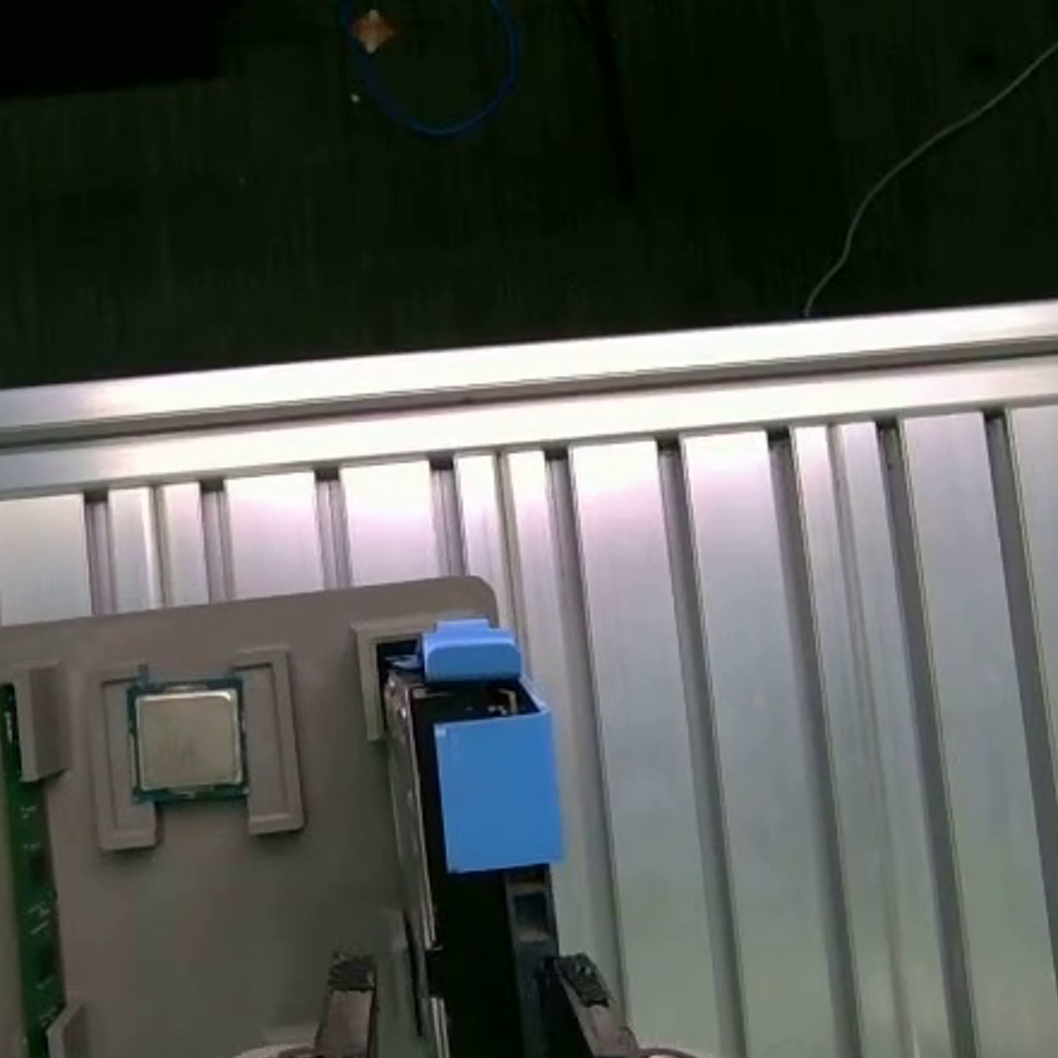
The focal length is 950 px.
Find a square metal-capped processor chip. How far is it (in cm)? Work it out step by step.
Pixel: (183, 725)
Endpoints: (183, 681), (190, 796)
Apparent span = sqrt((190 - 183)^2 + (796 - 681)^2) = 115 px
Physical span: about 3.6 cm
Distance from the camera = focal length * physical span / apparent span = 950 * 3.6 / 115 = 29.7 cm
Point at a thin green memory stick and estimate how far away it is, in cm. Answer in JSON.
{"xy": [34, 898], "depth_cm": 29.3}
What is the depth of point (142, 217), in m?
1.172
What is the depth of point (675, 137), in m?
1.202
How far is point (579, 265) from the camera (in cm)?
118.6
